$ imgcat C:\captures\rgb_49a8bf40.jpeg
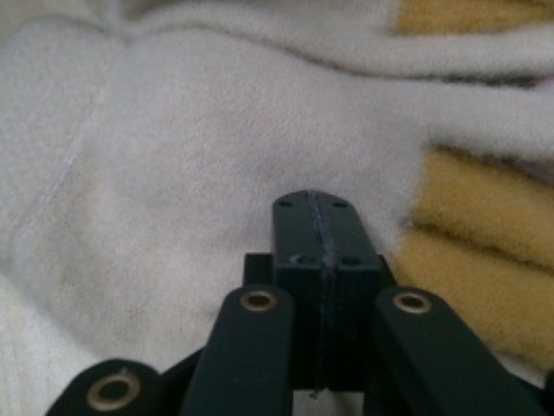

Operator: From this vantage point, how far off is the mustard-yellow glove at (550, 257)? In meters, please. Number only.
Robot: 0.086
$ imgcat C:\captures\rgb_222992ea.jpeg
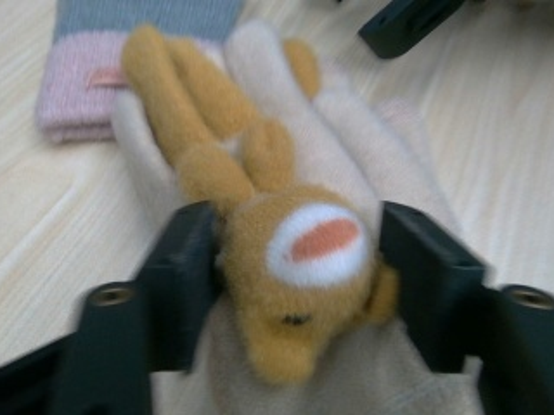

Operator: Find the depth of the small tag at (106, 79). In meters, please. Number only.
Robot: 0.160
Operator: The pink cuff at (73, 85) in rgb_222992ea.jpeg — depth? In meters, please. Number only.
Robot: 0.160
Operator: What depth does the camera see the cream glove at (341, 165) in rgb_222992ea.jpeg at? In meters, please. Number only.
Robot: 0.116
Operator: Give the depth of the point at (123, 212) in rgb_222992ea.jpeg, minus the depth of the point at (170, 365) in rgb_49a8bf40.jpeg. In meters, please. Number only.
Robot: 0.060
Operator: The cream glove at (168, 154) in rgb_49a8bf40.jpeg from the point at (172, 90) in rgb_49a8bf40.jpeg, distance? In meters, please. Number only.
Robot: 0.017
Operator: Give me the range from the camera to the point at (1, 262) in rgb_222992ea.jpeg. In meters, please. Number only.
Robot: 0.136
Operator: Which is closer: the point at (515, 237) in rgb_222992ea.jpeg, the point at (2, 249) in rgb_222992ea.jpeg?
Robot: point at (2, 249) in rgb_222992ea.jpeg
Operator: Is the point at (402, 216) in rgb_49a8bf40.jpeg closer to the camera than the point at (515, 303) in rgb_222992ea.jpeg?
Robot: no
